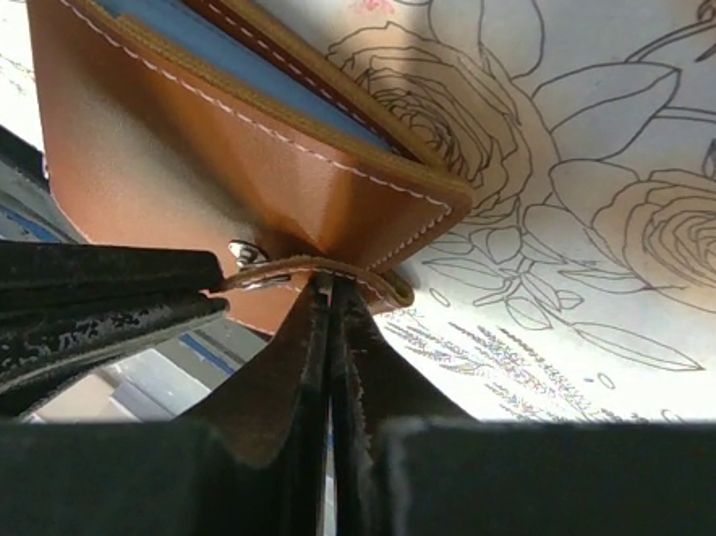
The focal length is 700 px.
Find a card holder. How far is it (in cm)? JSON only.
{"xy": [225, 151], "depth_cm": 11.4}
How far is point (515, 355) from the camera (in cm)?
14.0
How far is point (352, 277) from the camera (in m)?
0.134
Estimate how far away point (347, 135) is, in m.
0.105
